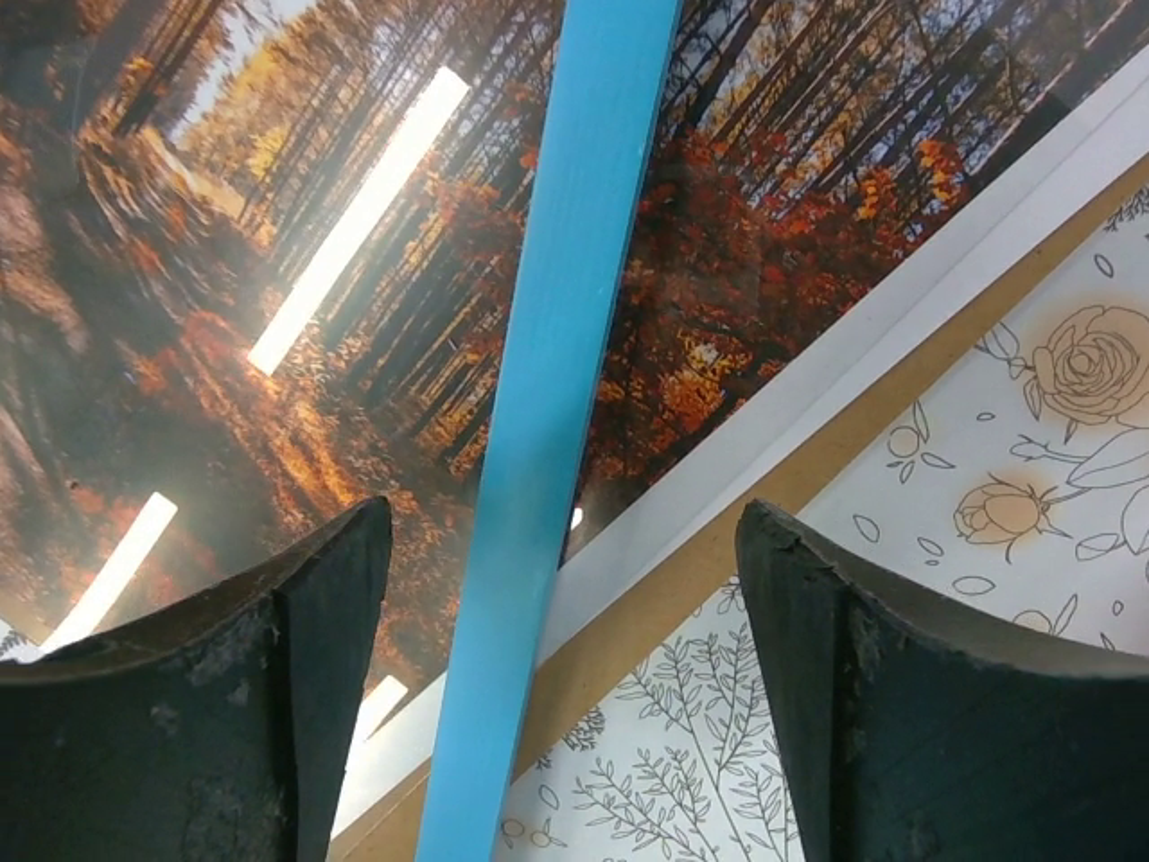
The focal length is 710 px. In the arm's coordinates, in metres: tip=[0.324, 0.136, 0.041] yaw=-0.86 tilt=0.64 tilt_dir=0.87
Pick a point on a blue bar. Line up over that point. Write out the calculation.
Blue bar: pixel (616, 43)
Going straight down, the gripper lands at: (564, 507)
Offset right in the image ~ 0.011 m
Offset up in the image ~ 0.091 m
Image right, in the arm's axes = (cos(yaw), sin(yaw)) = (cos(-0.86), sin(-0.86)) = (0.652, -0.758)
Image up, in the arm's axes = (-sin(yaw), cos(yaw)) = (0.758, 0.652)
Move = offset right * image right + offset up * image up = 0.011 * (0.652, -0.758) + 0.091 * (0.758, 0.652) = (0.076, 0.051) m
Target = tip + move = (0.324, 0.136) + (0.076, 0.051) = (0.400, 0.187) m
Length of the move = sqrt(0.076**2 + 0.051**2) = 0.092 m
Lined up before moving (within 0.02 m)? 0.092 >= 0.02, so no
